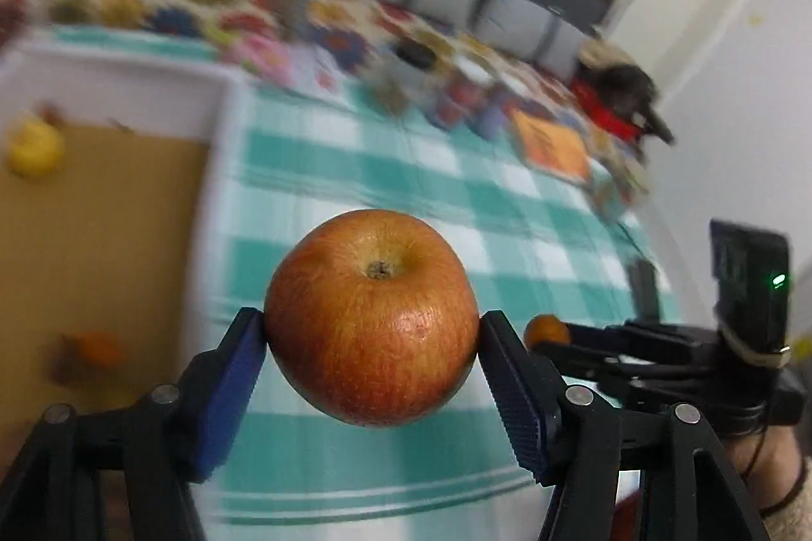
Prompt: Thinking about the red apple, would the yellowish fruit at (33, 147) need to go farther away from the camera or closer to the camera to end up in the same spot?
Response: closer

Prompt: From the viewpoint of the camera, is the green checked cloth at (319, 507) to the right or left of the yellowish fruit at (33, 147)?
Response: right

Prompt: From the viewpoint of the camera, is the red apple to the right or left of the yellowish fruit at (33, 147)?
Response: right

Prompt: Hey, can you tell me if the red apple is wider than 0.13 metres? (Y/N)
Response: N

